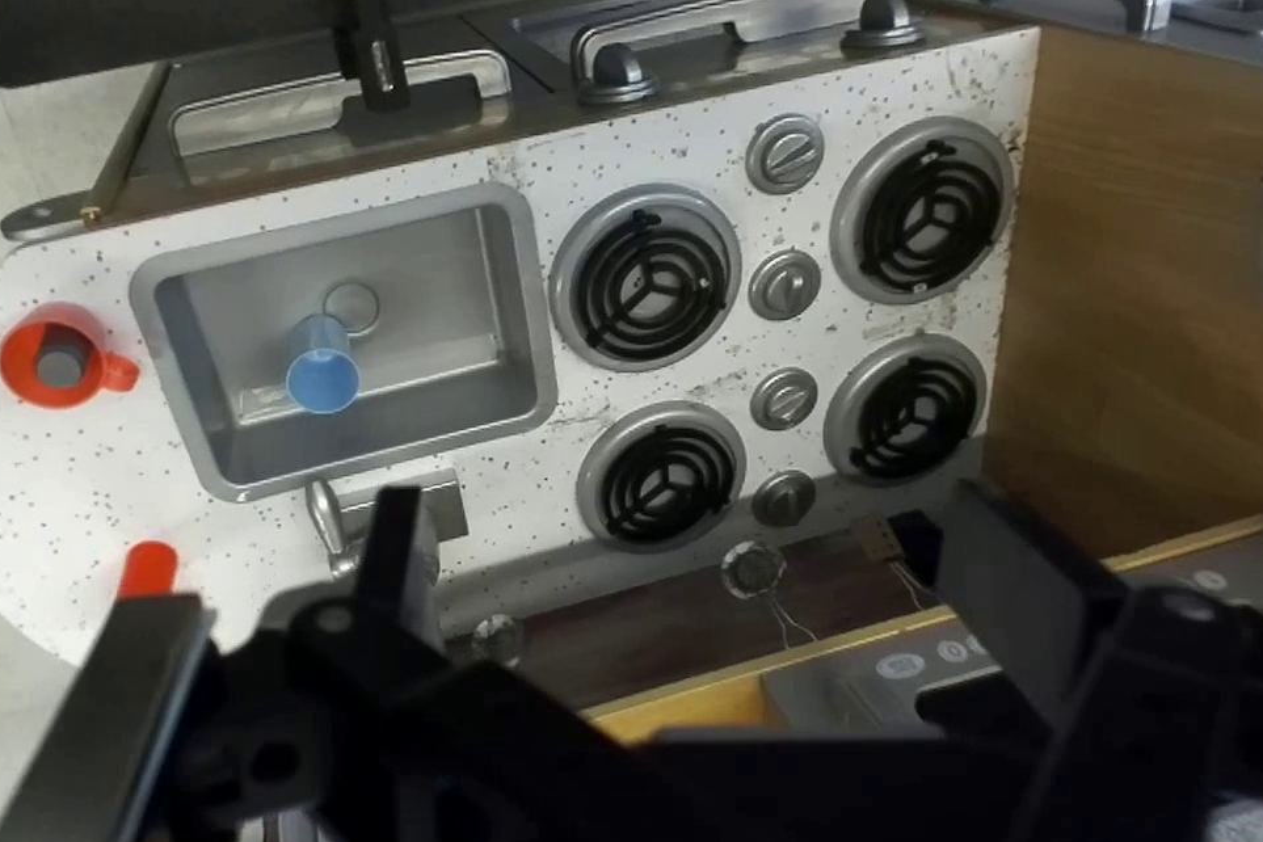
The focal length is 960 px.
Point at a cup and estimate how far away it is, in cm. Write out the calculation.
Pixel: (57, 363)
Edge pixels: (22, 399), (104, 330)
Size in the image = sqrt((104 - 22)^2 + (399 - 330)^2) = 107 px
Real size ≈ 6.0 cm
Depth = focal length * real size / size in the image = 960 * 6.0 / 107 = 53.8 cm
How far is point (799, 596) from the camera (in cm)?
74.3
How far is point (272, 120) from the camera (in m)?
0.644
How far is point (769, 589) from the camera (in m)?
0.749
